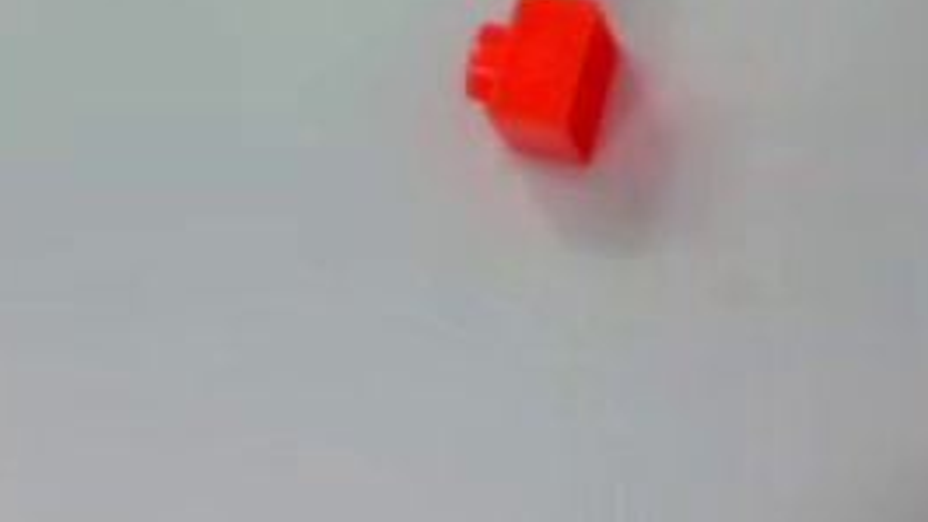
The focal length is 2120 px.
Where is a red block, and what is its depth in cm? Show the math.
Pixel: (544, 68)
Edges: (470, 54), (605, 88)
Size in pixels = sqrt((605 - 470)**2 + (88 - 54)**2) = 139 px
True size ~ 1.6 cm
Depth = focal length * true size / size in pixels = 2120 * 1.6 / 139 = 24.4 cm
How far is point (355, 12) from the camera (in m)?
0.259
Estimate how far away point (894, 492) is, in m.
0.226
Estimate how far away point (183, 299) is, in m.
0.253
